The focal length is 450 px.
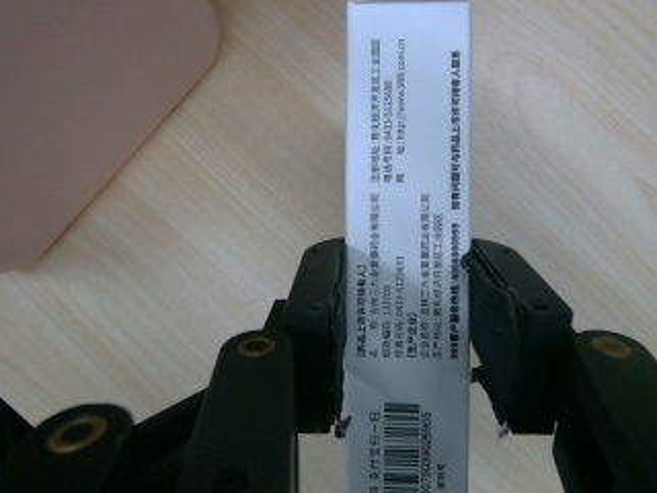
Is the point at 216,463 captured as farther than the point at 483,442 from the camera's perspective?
No

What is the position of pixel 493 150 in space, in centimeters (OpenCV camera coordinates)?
(7.2, -4.2, 18.9)

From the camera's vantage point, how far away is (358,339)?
91mm

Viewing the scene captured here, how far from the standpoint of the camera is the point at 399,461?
91 millimetres

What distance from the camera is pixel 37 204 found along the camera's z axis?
173 mm

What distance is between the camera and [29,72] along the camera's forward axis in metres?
0.126

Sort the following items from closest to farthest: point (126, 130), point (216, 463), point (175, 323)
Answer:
point (216, 463) < point (126, 130) < point (175, 323)

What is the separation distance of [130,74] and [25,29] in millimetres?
44

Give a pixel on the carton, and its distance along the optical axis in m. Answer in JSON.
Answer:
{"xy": [405, 206], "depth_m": 0.089}

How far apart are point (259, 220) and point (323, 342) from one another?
130mm

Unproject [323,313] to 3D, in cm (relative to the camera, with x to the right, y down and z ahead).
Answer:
(-0.1, 1.1, 7.4)

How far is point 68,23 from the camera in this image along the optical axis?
12.3cm

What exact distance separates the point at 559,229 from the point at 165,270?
0.174m

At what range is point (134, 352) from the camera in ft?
0.668

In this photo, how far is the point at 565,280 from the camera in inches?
7.35

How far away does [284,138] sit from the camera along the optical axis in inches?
7.77

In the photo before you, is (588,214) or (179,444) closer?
(179,444)

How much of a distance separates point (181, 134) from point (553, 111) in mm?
163
